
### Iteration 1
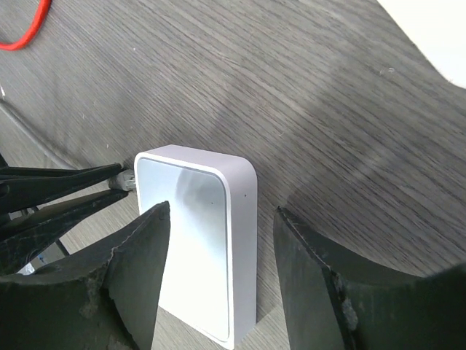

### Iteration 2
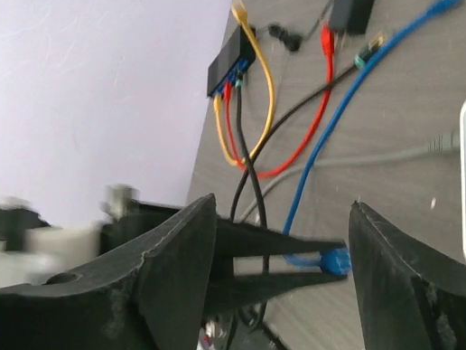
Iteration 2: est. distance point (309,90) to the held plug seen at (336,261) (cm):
28
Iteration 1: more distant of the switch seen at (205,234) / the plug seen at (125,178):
plug
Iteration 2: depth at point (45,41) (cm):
74
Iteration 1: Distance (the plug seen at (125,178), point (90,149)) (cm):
5
